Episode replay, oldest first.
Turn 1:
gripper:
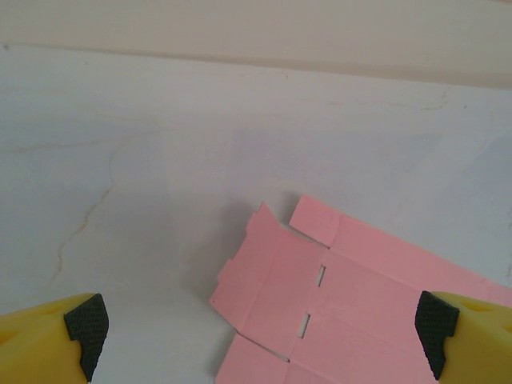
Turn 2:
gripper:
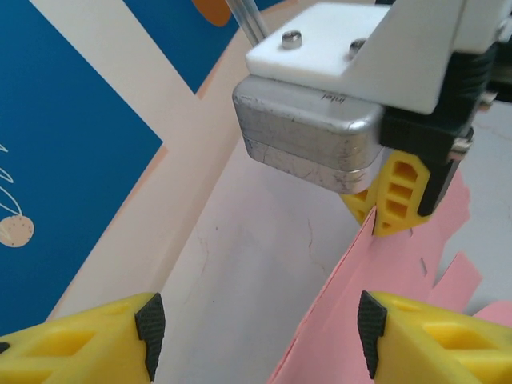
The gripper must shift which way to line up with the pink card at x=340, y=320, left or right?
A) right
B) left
A) right
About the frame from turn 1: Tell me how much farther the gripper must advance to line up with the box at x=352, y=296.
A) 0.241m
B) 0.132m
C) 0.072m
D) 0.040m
B) 0.132m
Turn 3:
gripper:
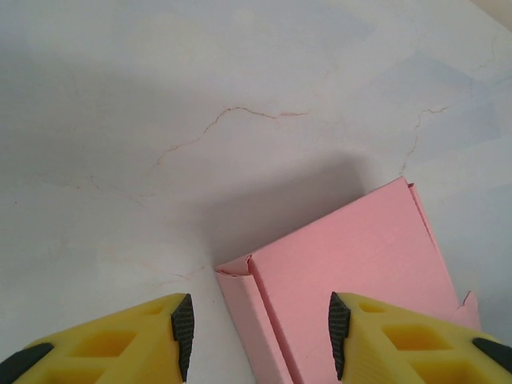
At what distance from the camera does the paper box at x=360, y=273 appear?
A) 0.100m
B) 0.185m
B) 0.185m
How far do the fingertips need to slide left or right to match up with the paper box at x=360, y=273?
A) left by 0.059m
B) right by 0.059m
B) right by 0.059m
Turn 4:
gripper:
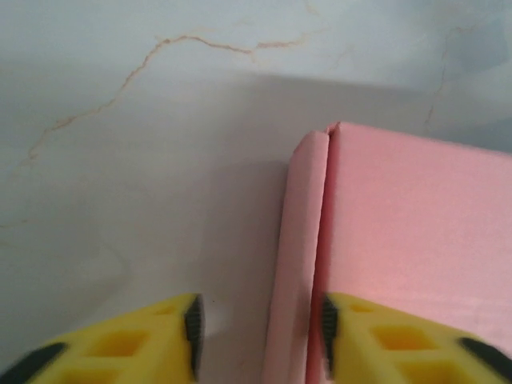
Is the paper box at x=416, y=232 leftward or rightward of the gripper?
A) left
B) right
B) right
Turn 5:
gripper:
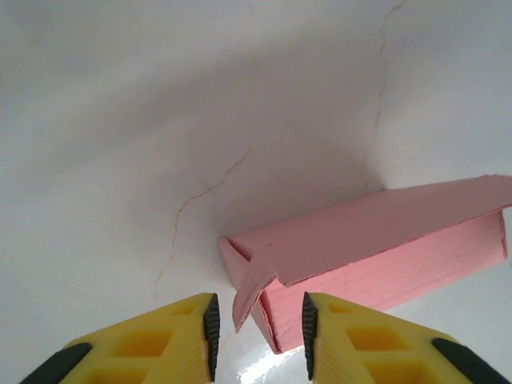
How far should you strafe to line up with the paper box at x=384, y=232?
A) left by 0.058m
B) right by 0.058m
B) right by 0.058m
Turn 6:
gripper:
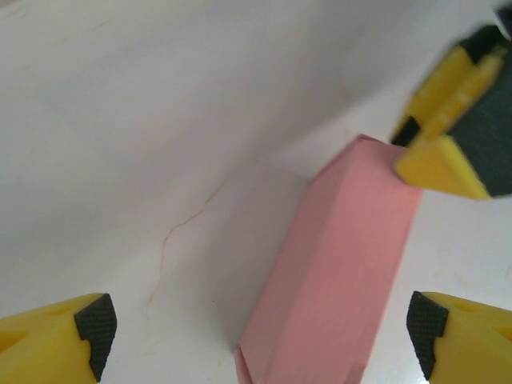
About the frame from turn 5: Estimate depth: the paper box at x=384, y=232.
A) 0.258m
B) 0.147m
B) 0.147m
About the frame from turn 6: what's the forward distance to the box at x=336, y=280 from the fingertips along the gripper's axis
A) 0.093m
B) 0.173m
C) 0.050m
C) 0.050m
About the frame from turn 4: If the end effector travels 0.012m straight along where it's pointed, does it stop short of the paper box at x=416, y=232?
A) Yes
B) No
A) Yes
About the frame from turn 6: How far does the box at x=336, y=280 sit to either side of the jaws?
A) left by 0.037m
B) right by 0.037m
B) right by 0.037m
